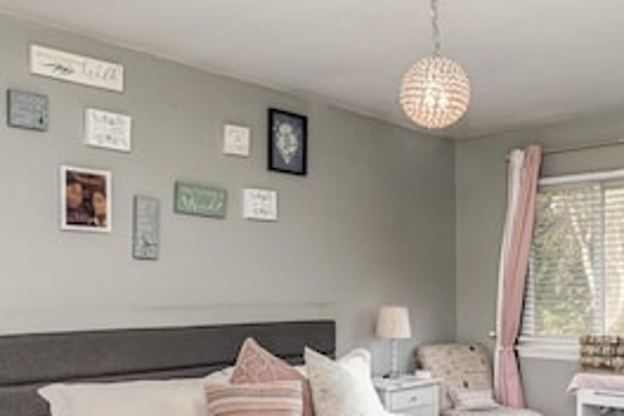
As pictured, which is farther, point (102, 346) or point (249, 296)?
point (249, 296)

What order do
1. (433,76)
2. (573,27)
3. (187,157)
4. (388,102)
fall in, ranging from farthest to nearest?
(388,102)
(187,157)
(573,27)
(433,76)

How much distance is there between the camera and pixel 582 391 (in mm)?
4312

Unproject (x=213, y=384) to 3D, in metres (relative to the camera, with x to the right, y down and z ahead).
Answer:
(-0.44, 0.81, 3.16)

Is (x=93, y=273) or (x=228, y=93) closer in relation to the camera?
(x=93, y=273)

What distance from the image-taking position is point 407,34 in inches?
137

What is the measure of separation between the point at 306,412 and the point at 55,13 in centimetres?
215

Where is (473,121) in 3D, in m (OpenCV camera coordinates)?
(1.22, -0.63, 5.19)

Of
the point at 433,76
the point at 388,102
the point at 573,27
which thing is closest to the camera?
the point at 433,76

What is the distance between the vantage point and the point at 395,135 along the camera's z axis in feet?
17.2

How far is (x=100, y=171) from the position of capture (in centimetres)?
365

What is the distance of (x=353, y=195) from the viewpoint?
15.9 ft

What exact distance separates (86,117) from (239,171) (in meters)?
0.93

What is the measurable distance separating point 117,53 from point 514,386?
347 centimetres

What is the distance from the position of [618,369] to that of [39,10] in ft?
12.8

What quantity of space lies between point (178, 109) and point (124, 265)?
910 mm

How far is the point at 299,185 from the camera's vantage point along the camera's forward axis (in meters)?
4.54

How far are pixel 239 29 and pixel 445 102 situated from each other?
1.30 m

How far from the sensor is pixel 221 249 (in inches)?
161

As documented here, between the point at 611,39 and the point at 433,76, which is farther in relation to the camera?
the point at 611,39

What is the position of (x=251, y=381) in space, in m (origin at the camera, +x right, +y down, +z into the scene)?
(-0.27, 0.82, 3.24)

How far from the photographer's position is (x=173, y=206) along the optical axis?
391 centimetres

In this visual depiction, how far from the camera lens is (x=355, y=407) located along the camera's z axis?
3.22 m
